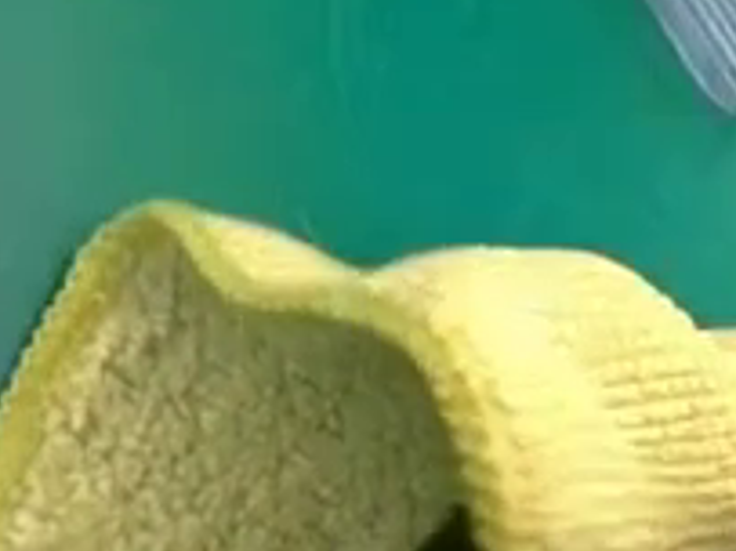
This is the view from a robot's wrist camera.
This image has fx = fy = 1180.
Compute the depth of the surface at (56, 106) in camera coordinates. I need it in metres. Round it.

0.13 metres

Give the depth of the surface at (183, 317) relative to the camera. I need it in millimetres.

122 millimetres

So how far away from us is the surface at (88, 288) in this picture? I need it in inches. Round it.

5 inches

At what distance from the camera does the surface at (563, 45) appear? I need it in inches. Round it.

7 inches

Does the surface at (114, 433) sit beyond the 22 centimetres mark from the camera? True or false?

False

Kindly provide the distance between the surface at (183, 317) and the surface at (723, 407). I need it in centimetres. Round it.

5 centimetres

